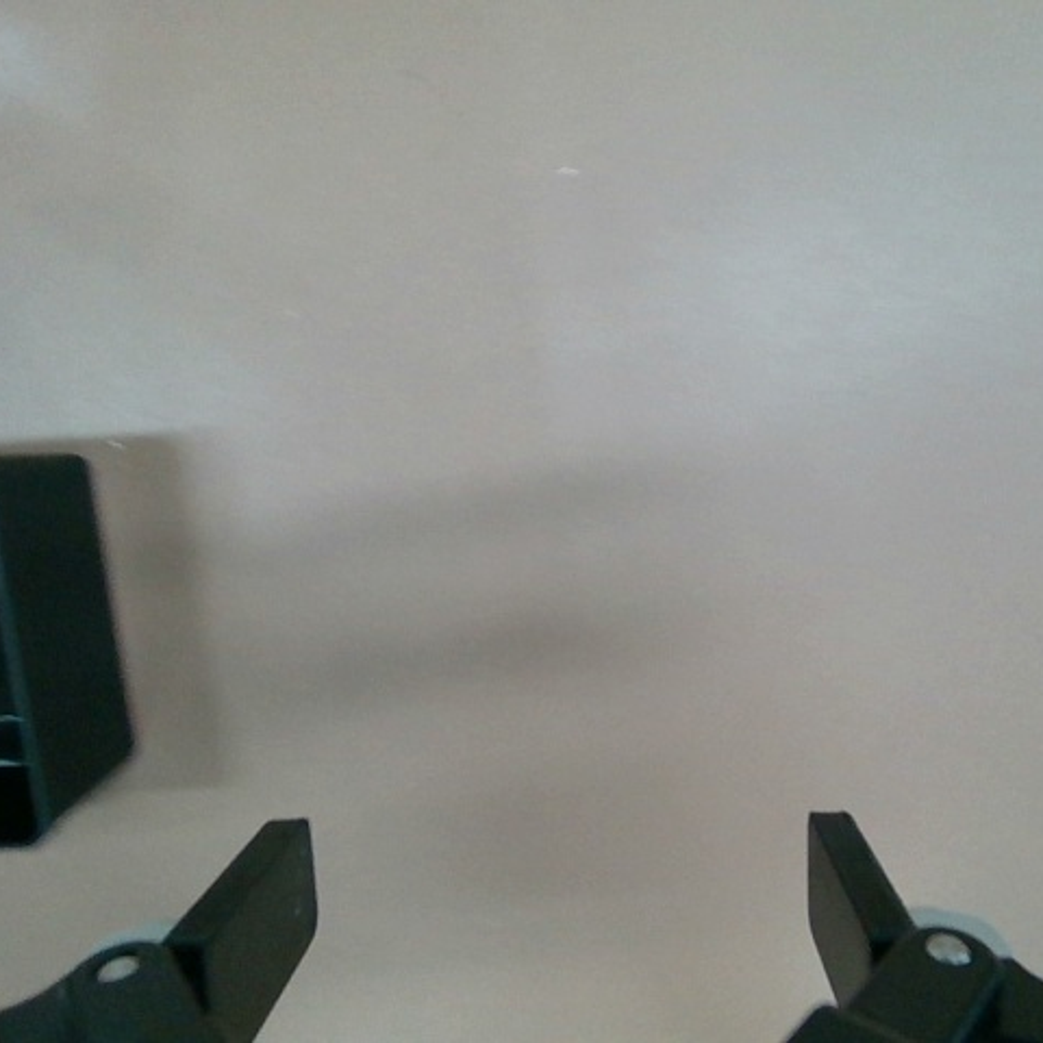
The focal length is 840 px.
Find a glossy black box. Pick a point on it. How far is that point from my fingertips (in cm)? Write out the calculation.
Where the fingertips would meet: at (562, 831), depth ≈ 16.4 cm
Glossy black box: at (20, 689), depth ≈ 47.7 cm
Ahead = object depth - fingertip depth = 47.7 - 16.4 = 31.3 cm
Right of the fingertips ≈ -33.1 cm
Down from the fingertips ≈ 3.5 cm
Distance = sqrt(ahead^2 + right^2 + down^2) = sqrt(31.3^2 + (-33.1)^2 + 3.5^2) = 45.7 cm
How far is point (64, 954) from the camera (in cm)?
63.5
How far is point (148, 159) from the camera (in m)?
0.526
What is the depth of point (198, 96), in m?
0.517
